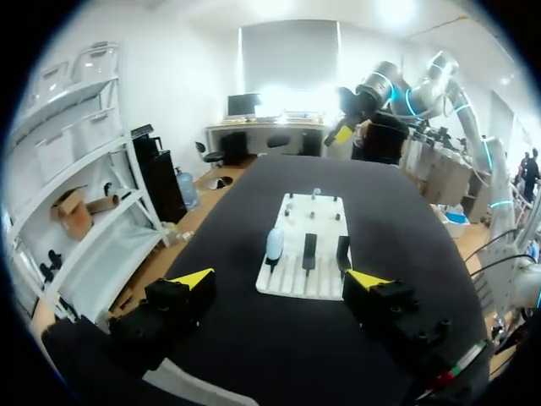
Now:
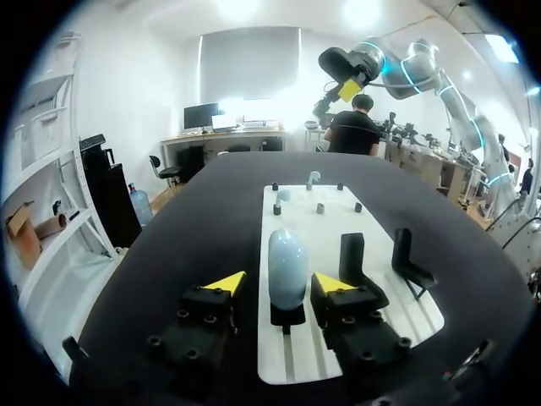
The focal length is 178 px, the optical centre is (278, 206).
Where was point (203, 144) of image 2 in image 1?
[246, 130]
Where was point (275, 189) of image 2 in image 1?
[290, 197]
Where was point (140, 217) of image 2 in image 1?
[185, 196]
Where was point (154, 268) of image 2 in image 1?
[216, 239]
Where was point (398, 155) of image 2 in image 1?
[430, 157]
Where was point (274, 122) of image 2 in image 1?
[314, 114]
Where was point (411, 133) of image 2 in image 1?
[444, 136]
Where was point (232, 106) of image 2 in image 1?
[274, 96]
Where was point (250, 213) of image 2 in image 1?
[272, 213]
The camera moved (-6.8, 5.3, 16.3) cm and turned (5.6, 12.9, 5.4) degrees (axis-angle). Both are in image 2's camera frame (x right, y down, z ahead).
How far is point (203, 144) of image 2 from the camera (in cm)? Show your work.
Same point in image 1: (246, 130)
Lens distortion: too large to triangulate
Estimated depth ≈ 220.2 cm
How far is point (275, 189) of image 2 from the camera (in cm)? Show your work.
Same point in image 1: (290, 197)
Lens distortion: small
With the camera's turn undone = (290, 197) rotated by (-5.6, -12.9, -5.4) degrees = (250, 215)
Disparity in y = 215 - 189 = 26 px
Pixels from centre = 215 - 206 = 9 px
Depth = (focal length * move down - pixels from centre * move ahead) / disparity = (178 * 5.3 - 9 * 16.3) / 26 = (943.4 - 146.7) / 26 = 796.7 / 26 = 30.6 cm
